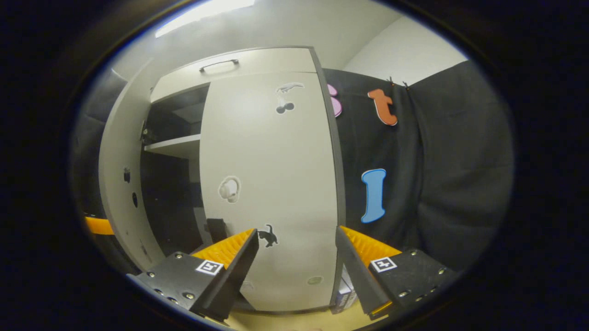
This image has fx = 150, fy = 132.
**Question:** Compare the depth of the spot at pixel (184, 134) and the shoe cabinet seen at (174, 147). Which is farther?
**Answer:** the spot at pixel (184, 134)

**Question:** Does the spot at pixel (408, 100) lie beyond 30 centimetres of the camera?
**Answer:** yep

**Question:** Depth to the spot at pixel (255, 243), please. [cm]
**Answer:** 13.0 centimetres

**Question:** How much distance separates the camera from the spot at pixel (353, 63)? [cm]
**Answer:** 161.7 centimetres

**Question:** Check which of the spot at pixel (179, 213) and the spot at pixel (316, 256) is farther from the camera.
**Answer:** the spot at pixel (179, 213)

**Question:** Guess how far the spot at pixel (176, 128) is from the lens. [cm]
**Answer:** 37.9 centimetres

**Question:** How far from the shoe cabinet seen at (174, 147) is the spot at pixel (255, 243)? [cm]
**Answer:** 36.3 centimetres

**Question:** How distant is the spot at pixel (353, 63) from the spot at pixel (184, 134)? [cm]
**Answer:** 244.3 centimetres

